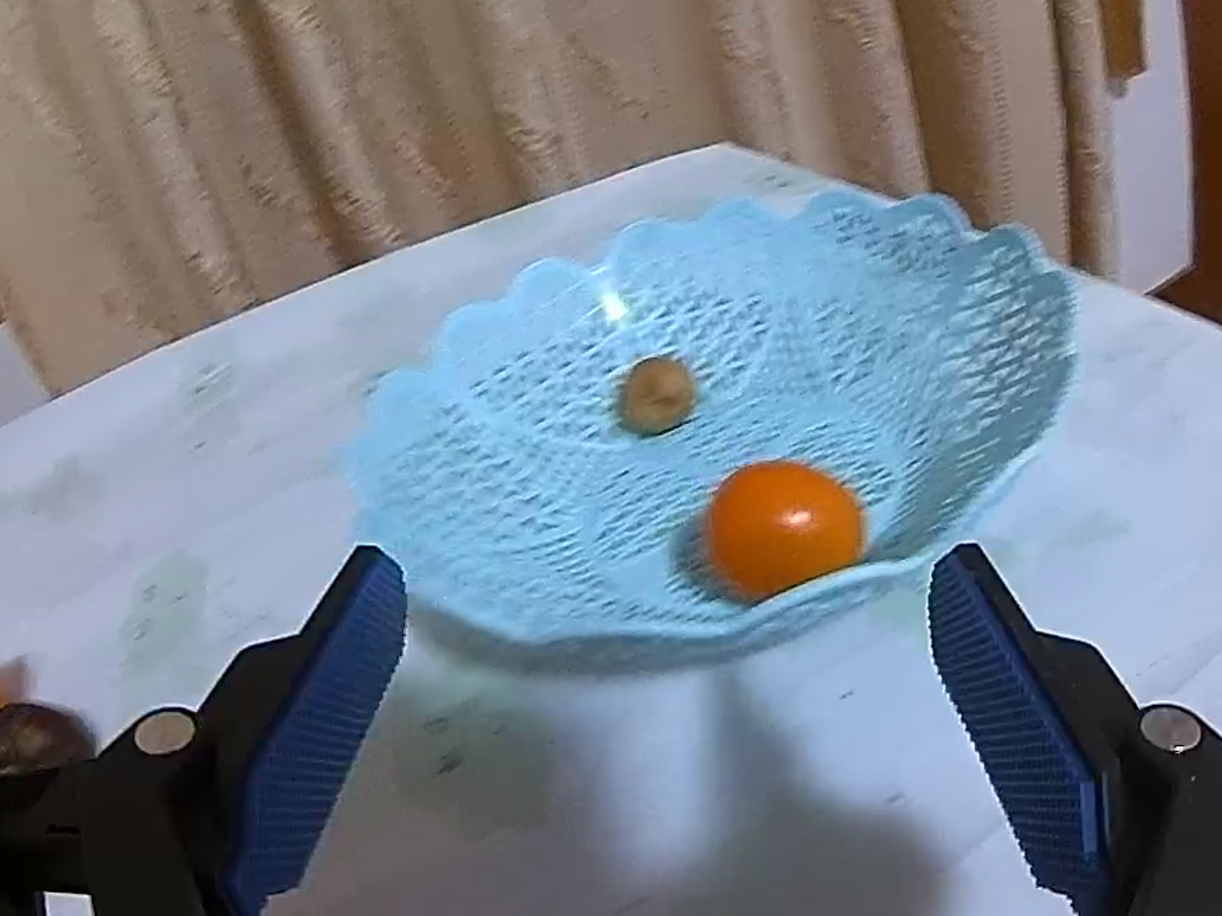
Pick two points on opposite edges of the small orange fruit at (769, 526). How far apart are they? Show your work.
Physical span ≈ 4.0 cm
Endpoints: (706, 551), (852, 495)
Span in the image = √((852 − 706)² + (551 − 495)²) = 156 px
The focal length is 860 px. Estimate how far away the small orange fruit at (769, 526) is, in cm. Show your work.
Distance from the camera = focal length × physical span / span in the image = 860 × 4.0 / 156 = 22.1 cm
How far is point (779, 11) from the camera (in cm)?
80.4
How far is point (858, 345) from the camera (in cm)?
30.5
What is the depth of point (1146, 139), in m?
1.224
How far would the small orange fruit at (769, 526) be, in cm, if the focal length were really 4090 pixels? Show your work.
Distance from the camera = focal length × physical span / span in the image = 4090 × 4.0 / 156 = 104.9 cm
